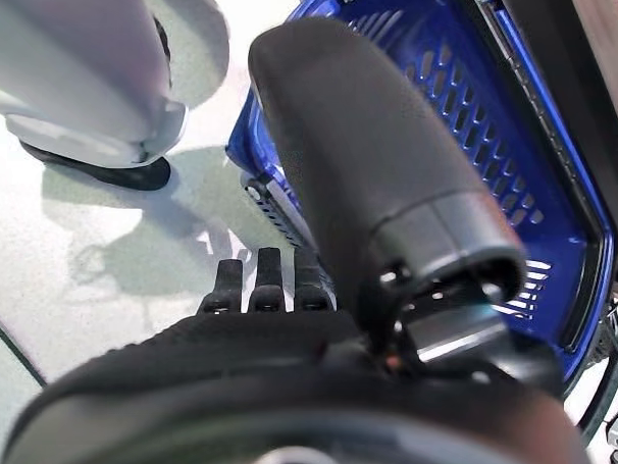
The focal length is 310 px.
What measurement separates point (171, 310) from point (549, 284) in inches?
21.75

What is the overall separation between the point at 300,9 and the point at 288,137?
0.706 ft

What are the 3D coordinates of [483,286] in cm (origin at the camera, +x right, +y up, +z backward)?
(3.4, -1.1, -6.3)

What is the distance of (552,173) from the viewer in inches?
14.76

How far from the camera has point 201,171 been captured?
1.730 ft

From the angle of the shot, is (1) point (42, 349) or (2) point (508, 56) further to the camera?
(1) point (42, 349)

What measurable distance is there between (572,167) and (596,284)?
139mm

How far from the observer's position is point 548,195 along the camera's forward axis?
0.40 m

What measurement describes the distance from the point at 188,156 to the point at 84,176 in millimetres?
158

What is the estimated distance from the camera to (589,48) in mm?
324

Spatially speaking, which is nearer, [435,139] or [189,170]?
[435,139]

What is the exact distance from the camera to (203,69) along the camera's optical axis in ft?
1.69

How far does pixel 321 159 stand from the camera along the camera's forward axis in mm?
67

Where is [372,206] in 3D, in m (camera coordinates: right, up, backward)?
(0.012, 0.005, -0.058)

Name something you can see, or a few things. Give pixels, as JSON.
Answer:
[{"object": "basket wall", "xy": [456, 131]}]

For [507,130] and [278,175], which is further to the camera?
[507,130]

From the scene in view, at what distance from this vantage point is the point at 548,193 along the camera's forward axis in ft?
1.29

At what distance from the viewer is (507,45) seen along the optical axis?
1.045 feet
